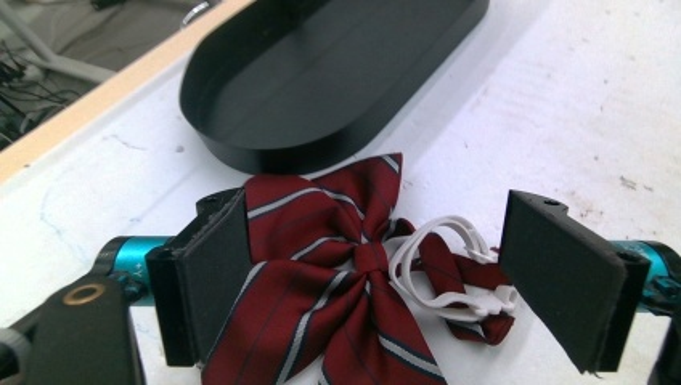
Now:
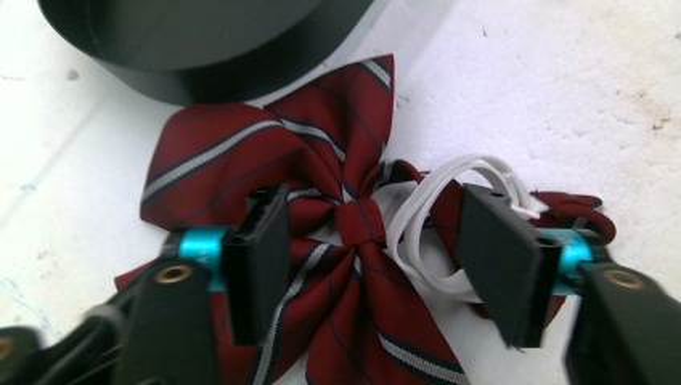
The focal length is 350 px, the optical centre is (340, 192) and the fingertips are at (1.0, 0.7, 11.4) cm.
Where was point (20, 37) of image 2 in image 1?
[150, 122]
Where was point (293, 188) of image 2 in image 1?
[326, 234]
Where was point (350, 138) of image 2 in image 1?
[369, 204]
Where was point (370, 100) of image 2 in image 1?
[384, 180]
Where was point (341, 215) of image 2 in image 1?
[358, 252]
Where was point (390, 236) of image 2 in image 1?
[391, 266]
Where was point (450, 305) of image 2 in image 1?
[434, 320]
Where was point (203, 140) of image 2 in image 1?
[267, 197]
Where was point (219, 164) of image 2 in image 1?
[276, 213]
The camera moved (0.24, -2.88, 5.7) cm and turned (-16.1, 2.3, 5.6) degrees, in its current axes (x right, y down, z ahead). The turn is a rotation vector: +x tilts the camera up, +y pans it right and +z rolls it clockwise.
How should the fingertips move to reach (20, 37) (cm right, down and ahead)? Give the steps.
Match in image 1: (150, 122)
Lens distortion: small
With the camera's turn undone = (150, 122) rotated by (16.1, -2.3, -5.6) degrees = (100, 31)
Disparity in x = 100 - 20 = 80 px
Pixels from centre = 100 - 340 = -240 px
Depth = (focal length × move right - pixels from centre × move ahead) / disparity = (350 × 0.24 - (-240) × 5.7) / 80 = (84 - (-1368)) / 80 = 1452 / 80 = 18.1 cm
Right of the camera ≈ -16.7 cm
Down from the camera ≈ -8.1 cm
Offset = (right, down, depth) - fingertips = (-16.7, -8.1, 18.1) - (1.0, 0.7, 11.4) = (-17.7, -8.8, 6.7) cm
Would closing now pinch that exact spot? no
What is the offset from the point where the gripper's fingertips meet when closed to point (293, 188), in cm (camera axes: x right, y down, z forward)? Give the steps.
Match in image 1: (326, 234)
Lens distortion: small
With the camera's turn undone = (326, 234) rotated by (16.1, -2.3, -5.6) degrees = (311, 137)
Disparity in y = 137 - 188 = -51 px
Pixels from centre = 137 - 192 = -55 px
Depth = (focal length × move down - pixels from centre × move ahead) / disparity = (350 × (-2.88) - (-55) × 5.7) / (-51) = (-1008 - (-313.5)) / (-51) = -694.5 / (-51) = 13.6 cm
Right of the camera = (x - centre x) × depth / focal length = (293 - 340) × 13.6 / 350 = -1.8 cm
Down from the camera = (y - centre y) × depth / focal length = (188 - 192) × 13.6 / 350 = -0.2 cm
Offset = (right, down, depth) - fingertips = (-1.8, -0.2, 13.6) - (1.0, 0.7, 11.4) = (-2.8, -0.9, 2.2) cm
Would closing now pinch that exact spot? no
